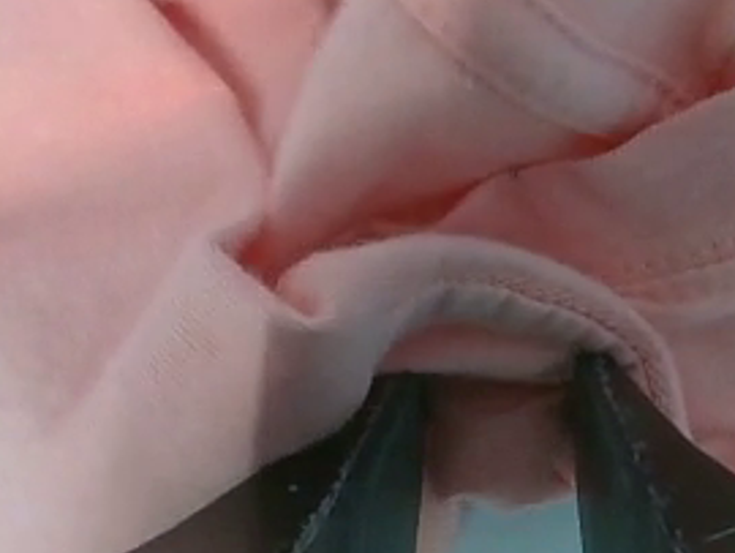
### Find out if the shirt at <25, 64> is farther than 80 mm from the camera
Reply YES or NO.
YES.

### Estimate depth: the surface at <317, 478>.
Approx. 105 mm.

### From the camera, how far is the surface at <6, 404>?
Approx. 171 mm.

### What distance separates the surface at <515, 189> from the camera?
Approx. 153 mm.

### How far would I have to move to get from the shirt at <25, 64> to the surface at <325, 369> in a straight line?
Approx. 82 mm.

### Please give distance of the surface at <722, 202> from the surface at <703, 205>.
Approx. 3 mm.

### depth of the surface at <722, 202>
Approx. 148 mm.

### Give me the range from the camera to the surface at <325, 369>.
Approx. 130 mm.

